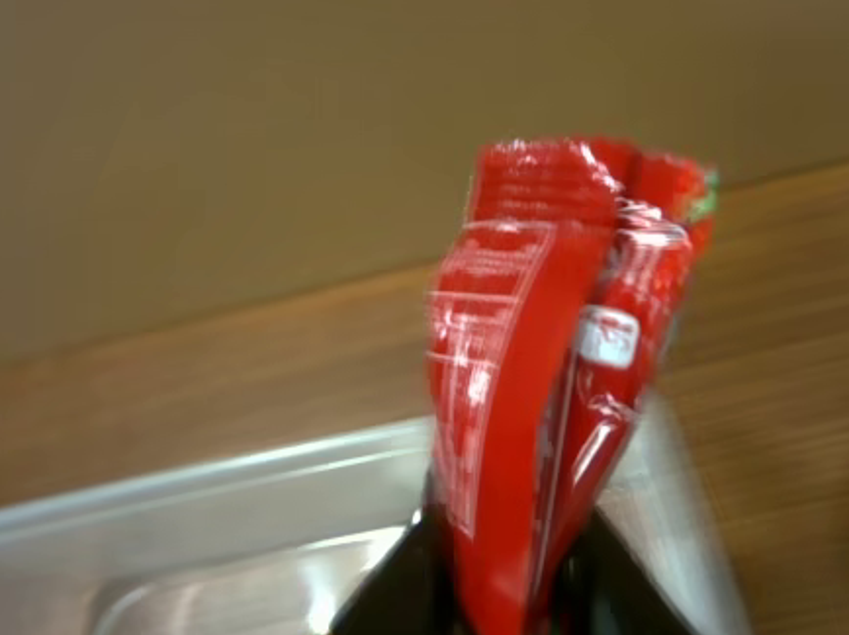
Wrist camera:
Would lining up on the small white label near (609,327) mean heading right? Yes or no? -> Yes
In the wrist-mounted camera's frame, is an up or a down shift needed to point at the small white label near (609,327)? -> Up
